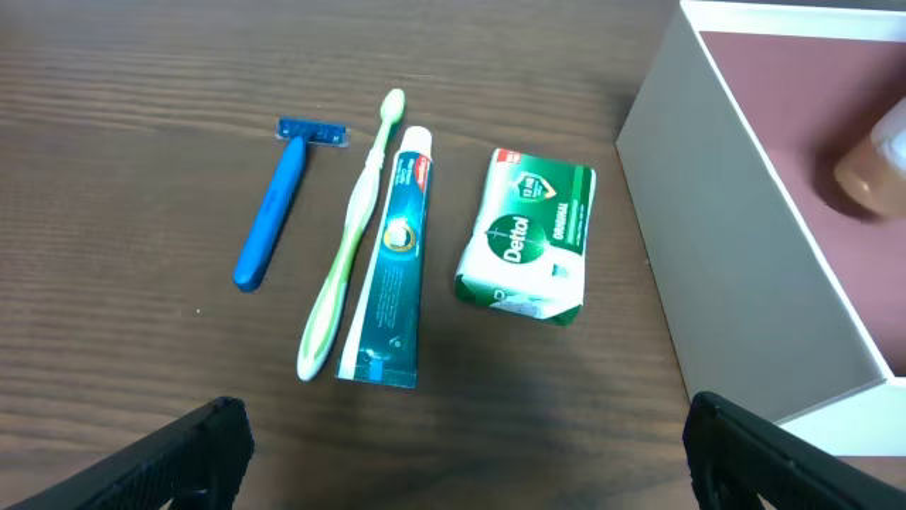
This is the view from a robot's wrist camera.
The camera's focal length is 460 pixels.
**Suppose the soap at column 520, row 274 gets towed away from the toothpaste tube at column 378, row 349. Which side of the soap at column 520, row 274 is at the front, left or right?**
right

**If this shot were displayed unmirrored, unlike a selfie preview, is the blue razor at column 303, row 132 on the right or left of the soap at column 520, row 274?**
left

